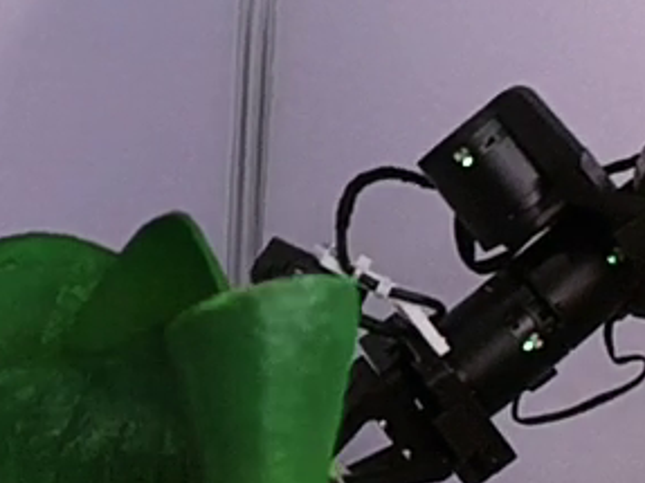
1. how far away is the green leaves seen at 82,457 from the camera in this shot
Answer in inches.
4.3 in.
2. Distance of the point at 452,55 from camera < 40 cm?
No.
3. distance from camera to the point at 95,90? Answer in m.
0.714 m.
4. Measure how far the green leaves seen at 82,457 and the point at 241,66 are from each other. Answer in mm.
793 mm.
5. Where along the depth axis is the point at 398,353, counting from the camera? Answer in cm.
37.0 cm.
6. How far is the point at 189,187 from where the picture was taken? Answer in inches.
33.4 in.
